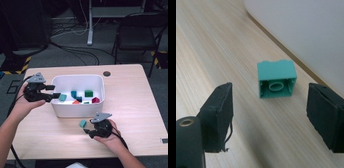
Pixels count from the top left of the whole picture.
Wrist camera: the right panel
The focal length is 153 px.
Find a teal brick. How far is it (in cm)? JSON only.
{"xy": [276, 79], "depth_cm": 12.4}
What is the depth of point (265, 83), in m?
0.147
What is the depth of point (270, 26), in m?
0.186
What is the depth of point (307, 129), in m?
0.131
